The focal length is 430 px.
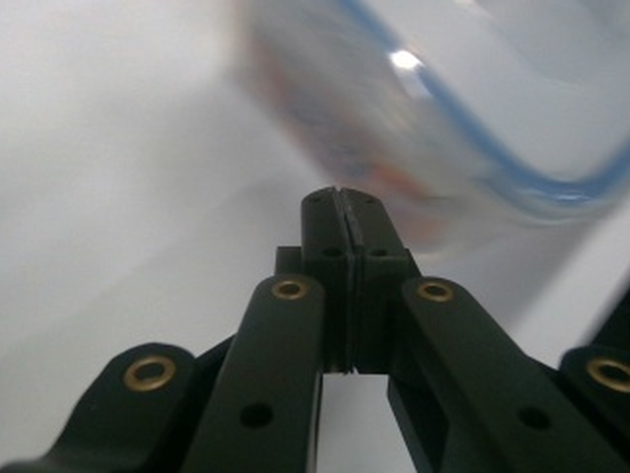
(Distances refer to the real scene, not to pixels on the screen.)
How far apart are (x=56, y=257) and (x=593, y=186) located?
20.7 centimetres

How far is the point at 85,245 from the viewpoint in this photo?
133mm

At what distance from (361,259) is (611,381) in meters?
0.05

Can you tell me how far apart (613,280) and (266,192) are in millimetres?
138

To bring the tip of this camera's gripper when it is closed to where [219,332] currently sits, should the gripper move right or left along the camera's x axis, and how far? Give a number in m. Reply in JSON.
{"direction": "left", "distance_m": 0.038}

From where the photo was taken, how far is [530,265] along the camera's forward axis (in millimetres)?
162

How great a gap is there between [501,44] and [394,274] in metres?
0.17

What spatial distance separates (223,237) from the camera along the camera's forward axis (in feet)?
0.47

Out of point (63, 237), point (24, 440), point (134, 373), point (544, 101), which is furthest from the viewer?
point (544, 101)

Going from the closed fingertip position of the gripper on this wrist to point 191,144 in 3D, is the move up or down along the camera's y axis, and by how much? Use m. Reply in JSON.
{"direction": "up", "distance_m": 0.035}

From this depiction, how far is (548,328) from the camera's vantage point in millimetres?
152

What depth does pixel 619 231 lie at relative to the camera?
0.578ft

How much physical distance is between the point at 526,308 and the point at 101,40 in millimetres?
188

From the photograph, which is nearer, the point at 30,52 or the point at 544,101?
the point at 30,52

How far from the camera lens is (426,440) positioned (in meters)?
0.07

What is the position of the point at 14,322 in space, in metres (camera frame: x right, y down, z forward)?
(-0.086, 0.025, 0.121)

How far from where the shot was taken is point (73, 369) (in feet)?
0.39

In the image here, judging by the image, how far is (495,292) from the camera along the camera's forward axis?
155 mm

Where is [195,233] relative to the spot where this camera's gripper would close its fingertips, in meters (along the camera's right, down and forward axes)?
(-0.048, -0.003, 0.029)

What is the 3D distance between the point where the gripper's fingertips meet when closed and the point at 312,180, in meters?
0.05

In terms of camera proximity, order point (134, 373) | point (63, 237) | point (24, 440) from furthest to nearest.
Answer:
point (63, 237) → point (24, 440) → point (134, 373)

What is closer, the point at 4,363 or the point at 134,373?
the point at 134,373

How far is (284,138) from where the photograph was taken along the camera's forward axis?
0.16 meters

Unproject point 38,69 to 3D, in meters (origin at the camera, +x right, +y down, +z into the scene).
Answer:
(-0.101, -0.061, 0.153)

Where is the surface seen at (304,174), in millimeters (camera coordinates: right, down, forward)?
(-4, -23, 157)

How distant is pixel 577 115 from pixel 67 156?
21.3 centimetres

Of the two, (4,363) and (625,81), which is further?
(625,81)
